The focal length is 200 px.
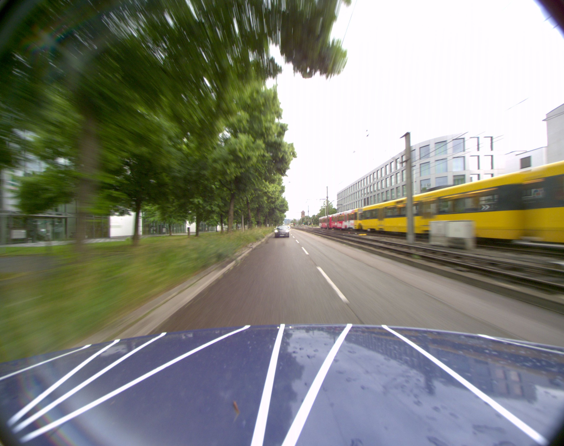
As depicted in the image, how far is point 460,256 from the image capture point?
28.0ft

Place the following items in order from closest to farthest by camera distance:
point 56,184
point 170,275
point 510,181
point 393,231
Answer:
point 170,275
point 510,181
point 56,184
point 393,231

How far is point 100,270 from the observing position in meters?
3.72

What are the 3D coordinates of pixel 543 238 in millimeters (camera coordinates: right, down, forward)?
(10220, 526, 7790)

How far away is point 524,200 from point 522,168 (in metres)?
50.8

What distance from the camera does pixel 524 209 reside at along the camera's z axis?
8.26 metres

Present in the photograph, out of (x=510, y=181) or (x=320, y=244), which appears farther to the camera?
(x=320, y=244)

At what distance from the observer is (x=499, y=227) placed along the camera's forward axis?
30.3ft

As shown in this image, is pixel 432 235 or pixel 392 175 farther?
pixel 392 175

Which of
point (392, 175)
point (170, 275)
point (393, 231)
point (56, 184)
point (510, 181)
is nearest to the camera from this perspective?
point (170, 275)

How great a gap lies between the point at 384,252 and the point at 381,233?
1387cm

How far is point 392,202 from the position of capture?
18819 mm

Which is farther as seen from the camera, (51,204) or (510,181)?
(51,204)

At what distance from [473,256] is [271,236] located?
1995cm

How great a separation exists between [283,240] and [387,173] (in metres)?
47.9

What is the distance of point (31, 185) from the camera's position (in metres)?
11.3

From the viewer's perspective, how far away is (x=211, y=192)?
49.3 ft

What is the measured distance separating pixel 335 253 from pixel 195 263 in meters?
7.01

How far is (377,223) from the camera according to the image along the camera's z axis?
22.0 metres

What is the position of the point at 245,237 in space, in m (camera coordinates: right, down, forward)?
(-2.58, 0.81, 13.60)

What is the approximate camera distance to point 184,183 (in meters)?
13.0

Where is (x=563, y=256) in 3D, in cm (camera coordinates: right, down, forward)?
(1055, 118, 745)

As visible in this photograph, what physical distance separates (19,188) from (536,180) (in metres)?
25.3
